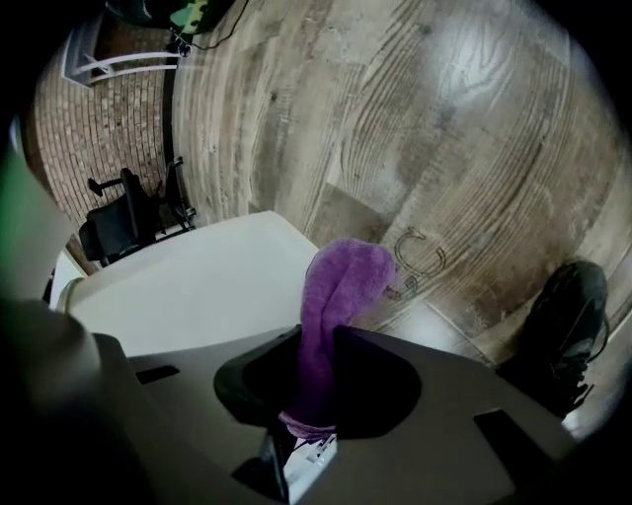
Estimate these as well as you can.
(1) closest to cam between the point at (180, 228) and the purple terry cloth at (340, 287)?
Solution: That would be the purple terry cloth at (340, 287).
